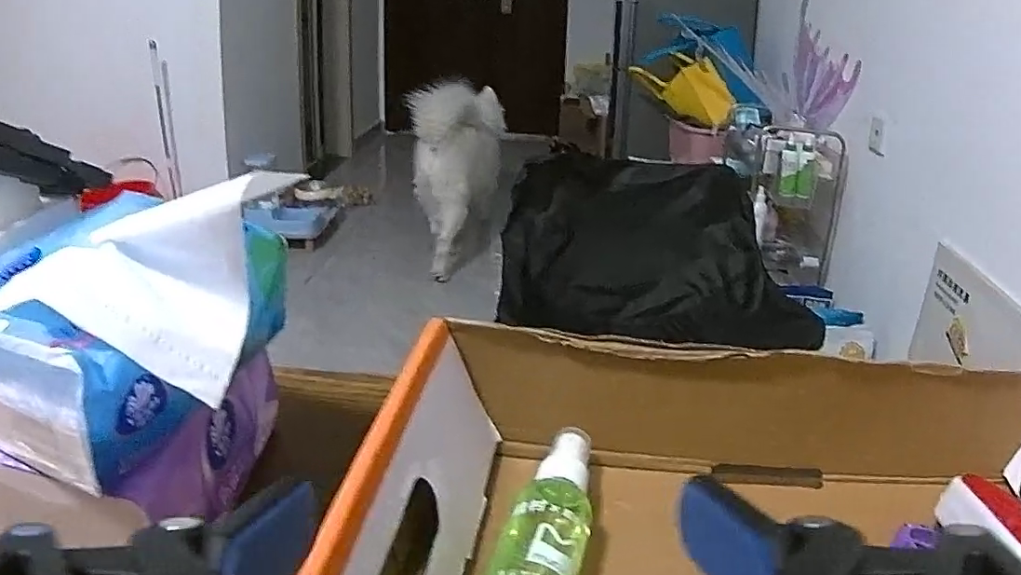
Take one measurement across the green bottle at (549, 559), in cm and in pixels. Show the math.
Actual size ≈ 3.2 cm
Edge pixels: (495, 544), (580, 568)
Size in the image = √((580 - 495)² + (568 - 544)²) = 88 px
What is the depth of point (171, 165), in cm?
241.1
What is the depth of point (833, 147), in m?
1.631
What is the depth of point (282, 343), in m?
1.964
